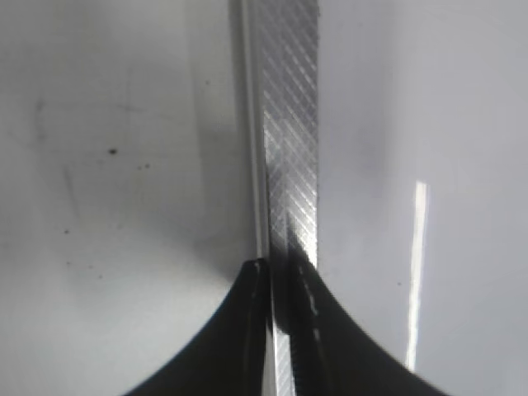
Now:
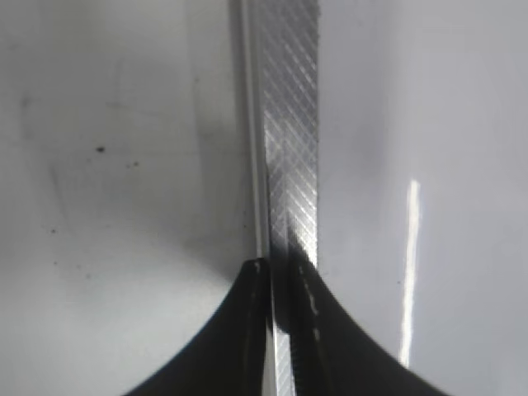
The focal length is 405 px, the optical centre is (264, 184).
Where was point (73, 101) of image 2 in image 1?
[85, 104]
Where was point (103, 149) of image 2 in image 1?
[114, 152]
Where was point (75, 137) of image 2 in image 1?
[86, 139]
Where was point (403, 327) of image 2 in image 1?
[404, 331]
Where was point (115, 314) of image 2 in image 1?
[120, 314]
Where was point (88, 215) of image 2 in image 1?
[97, 216]
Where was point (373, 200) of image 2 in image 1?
[375, 205]
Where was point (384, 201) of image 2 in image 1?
[387, 206]
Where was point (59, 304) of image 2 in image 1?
[66, 303]
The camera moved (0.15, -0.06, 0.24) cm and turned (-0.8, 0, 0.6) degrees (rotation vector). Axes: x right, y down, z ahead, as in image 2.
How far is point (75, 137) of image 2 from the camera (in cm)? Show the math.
Same point in image 1: (86, 139)
Lens distortion: small
Corrected for the turn = (86, 139) rotated by (0.8, 0, -0.6) degrees = (85, 135)
Parallax in x = 85 - 75 = 10 px
Pixels from centre = 85 - 264 = -179 px
Depth = (focal length · move right - pixels from centre · move ahead) / parallax = (405 · 0.15 - (-179) · 0.24) / 10 = (60.75 - (-42.96)) / 10 = 103.71 / 10 = 10.4 cm
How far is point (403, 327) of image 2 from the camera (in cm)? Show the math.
Same point in image 1: (404, 331)
Lens distortion: small
Corrected for the turn = (404, 331) rotated by (0.8, 0, -0.6) degrees = (405, 323)
Parallax in y = 323 - 327 = -4 px, too small to triangulate
Depth by eye ≈ 14.7 cm
